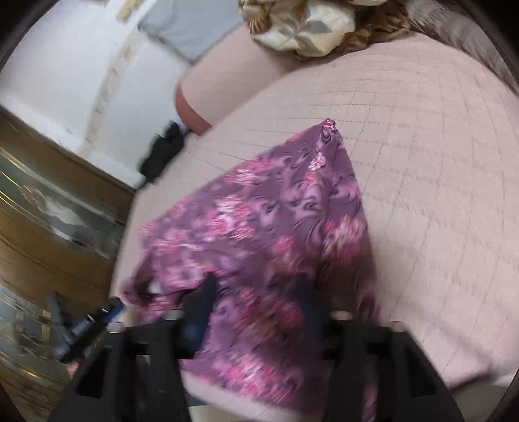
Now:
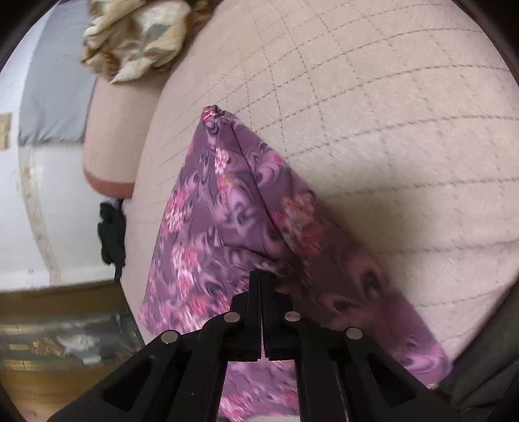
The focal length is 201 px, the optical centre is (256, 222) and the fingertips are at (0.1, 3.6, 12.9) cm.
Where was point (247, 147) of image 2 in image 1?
[339, 167]
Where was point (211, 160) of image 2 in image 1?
[310, 157]
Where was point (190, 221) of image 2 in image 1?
[258, 185]
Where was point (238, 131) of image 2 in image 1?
[340, 152]
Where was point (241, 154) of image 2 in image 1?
[331, 168]
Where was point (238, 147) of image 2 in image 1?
[332, 162]
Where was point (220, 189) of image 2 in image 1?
[304, 179]
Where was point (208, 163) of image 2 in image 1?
[306, 157]
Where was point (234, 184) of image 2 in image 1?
[318, 183]
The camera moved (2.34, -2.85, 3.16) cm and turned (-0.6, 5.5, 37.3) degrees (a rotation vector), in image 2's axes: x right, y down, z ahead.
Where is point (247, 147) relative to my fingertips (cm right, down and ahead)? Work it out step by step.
Same point in image 1: (339, 167)
Lens distortion: too large to triangulate
Estimated depth ≈ 15.0 cm
Right of the camera ≈ -0.7 cm
Down from the camera ≈ -5.8 cm
From the fingertips = (right, down, depth) − fingertips = (-0.7, -5.8, 15.0) − (0.1, 3.6, 12.9) = (-0.8, -9.4, 2.1) cm
Would closing now pinch that exact spot? no
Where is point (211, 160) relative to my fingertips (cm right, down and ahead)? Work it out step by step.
Same point in image 1: (310, 157)
Lens distortion: too large to triangulate
Estimated depth ≈ 16.3 cm
Right of the camera ≈ -3.9 cm
Down from the camera ≈ -5.3 cm
From the fingertips = (right, down, depth) − fingertips = (-3.9, -5.3, 16.3) − (0.1, 3.6, 12.9) = (-4.0, -8.9, 3.4) cm
Would closing now pinch that exact spot? no
